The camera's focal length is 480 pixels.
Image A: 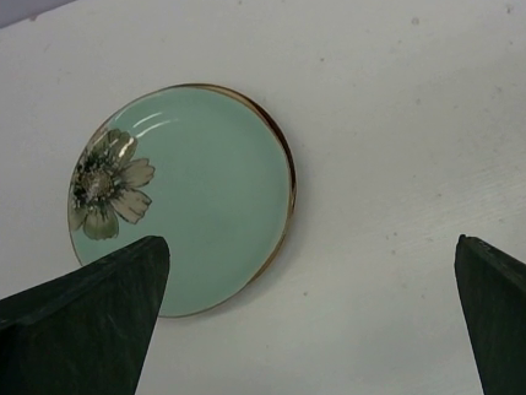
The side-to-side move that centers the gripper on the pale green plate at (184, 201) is 0.122 metres left.
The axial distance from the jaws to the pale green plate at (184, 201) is 0.183 metres.
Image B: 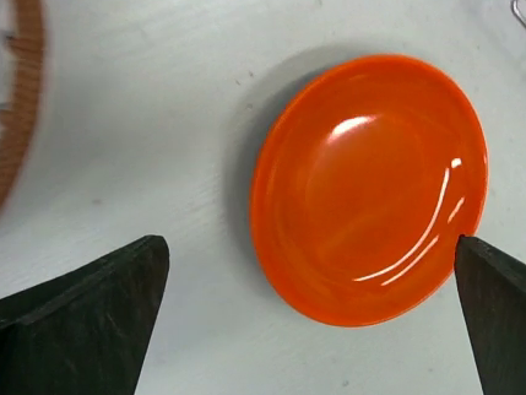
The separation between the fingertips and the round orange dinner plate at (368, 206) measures 0.130 metres.
